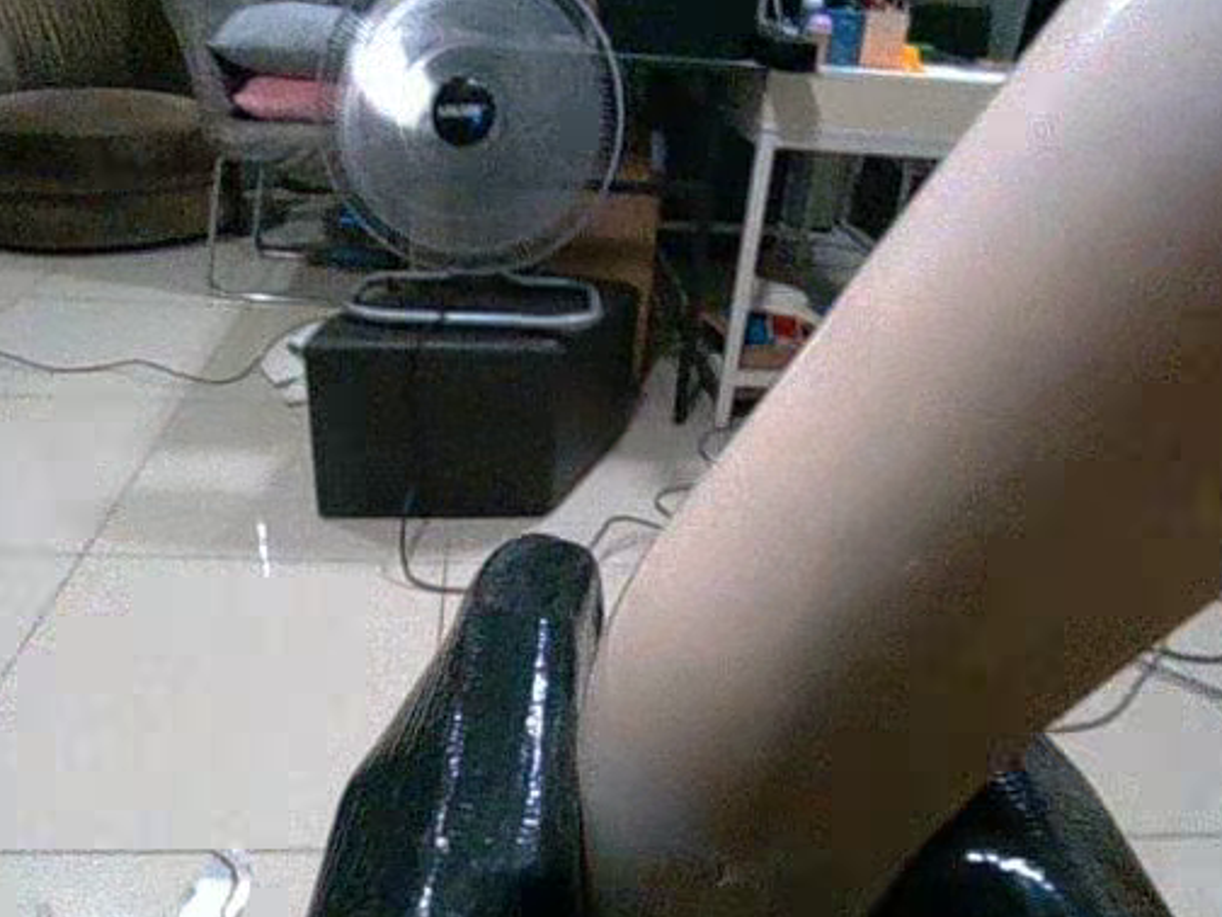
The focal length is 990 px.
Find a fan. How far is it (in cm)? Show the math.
Pixel: (471, 73)
Opposite edges: (333, 137), (619, 137)
Apparent span = 619 - 333 = 286 px
True span ≈ 38.7 cm
Depth = focal length × true span / apparent span = 990 × 38.7 / 286 = 134.0 cm
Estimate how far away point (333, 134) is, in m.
1.336
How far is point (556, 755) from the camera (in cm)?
6.2
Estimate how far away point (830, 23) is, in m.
1.533
